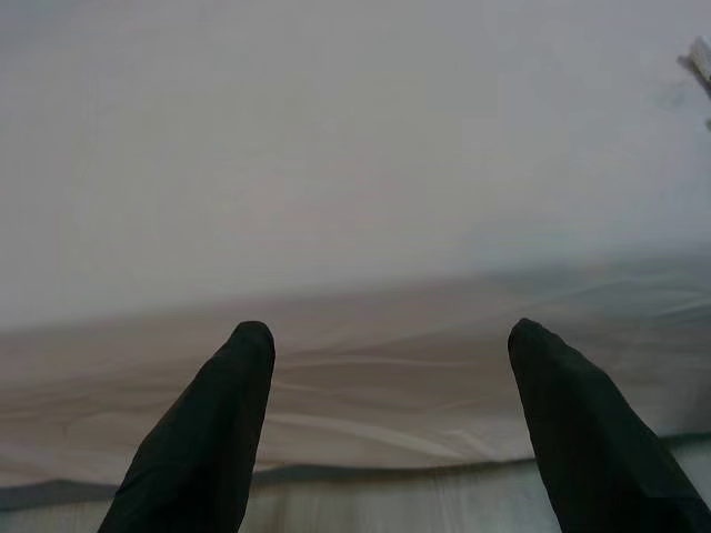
### For the spot at pixel (376, 252) and the spot at pixel (451, 33), which is farther from the camera?
The spot at pixel (451, 33).

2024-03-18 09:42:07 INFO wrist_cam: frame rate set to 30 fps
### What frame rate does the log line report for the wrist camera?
The log line reports a frame rate of 30 fps.

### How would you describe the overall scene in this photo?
Two dark gripper fingers reach in from the bottom of a dim, slightly blurry view. Beyond them is a broad, pale, plain surface with a creased, fabric-like band along its lower side. A strip of lighter, streaky surface shows along the bottom, and a small object is cut off at the right edge.

### The spot at pixel (508, 269) is how far from the camera? Roughly is fine. Don't use digits.
Two hundred twenty-five millimetres.

### Depth reading at the spot at pixel (547, 277)? Roughly is fine. Don't use digits.
Two hundred twenty-five millimetres.

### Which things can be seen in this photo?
Two dark gripper fingers, a pale surface with a creased lower band, a streaky strip at the bottom and a small, partly visible object at the right edge.

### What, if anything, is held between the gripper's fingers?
Nothing

### Along the viewing direction, how far away is the point at (367, 222)? Roughly is fine. Don't use digits.
Two hundred thirty-four millimetres.

